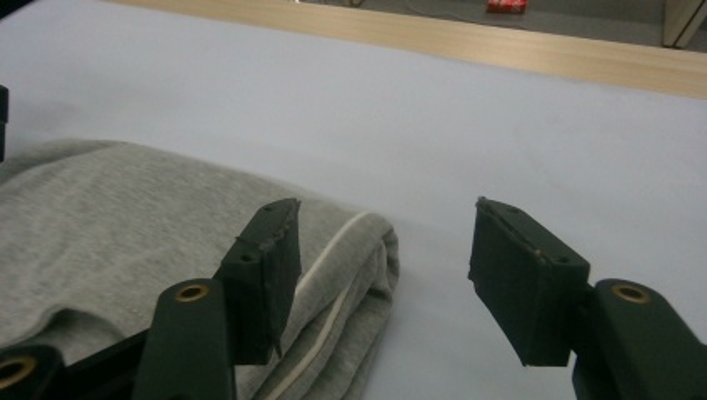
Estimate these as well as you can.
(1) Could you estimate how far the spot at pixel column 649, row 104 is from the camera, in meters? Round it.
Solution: Roughly 0.21 meters.
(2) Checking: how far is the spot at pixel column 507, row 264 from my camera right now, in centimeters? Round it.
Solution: Roughly 8 centimeters.
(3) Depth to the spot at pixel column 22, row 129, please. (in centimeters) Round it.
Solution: Roughly 26 centimeters.
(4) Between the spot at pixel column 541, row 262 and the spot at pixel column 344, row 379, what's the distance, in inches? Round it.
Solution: Roughly 4 inches.
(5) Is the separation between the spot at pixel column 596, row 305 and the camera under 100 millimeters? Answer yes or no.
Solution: Yes.
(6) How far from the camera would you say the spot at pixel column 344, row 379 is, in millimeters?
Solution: Roughly 138 millimeters.
